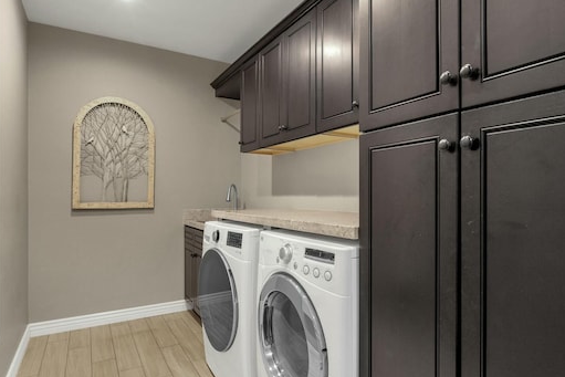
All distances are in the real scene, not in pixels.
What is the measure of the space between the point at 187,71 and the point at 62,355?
103 inches

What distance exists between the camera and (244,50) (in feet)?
10.7

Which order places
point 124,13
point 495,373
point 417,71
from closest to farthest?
point 495,373 → point 417,71 → point 124,13

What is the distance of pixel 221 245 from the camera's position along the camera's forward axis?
1939 mm

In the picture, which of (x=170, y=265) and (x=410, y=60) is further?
(x=170, y=265)

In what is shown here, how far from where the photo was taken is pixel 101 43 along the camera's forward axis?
3044 millimetres

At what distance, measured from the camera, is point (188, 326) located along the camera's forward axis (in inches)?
116

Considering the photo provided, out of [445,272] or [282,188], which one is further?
[282,188]

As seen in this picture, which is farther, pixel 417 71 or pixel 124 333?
pixel 124 333

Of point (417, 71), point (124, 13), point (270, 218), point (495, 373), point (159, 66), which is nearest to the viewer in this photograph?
point (495, 373)

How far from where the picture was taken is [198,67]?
3455mm

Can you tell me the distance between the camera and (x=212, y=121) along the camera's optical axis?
354 cm

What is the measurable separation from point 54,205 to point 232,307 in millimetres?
2031

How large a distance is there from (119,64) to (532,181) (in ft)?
10.9

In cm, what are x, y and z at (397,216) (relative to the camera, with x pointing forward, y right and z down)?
(108, 38, 9)

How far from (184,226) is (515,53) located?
3.10 m

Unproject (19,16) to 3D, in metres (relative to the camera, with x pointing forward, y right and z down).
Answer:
(2.44, -1.83, -1.20)

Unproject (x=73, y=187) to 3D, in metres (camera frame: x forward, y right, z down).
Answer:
(2.93, -1.76, -0.01)

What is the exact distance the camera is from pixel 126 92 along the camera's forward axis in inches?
123

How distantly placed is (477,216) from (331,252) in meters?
0.54

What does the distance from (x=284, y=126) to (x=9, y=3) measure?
1.81m

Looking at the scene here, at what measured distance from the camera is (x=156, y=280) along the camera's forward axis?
128 inches

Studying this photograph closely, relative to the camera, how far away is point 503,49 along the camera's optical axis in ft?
2.59
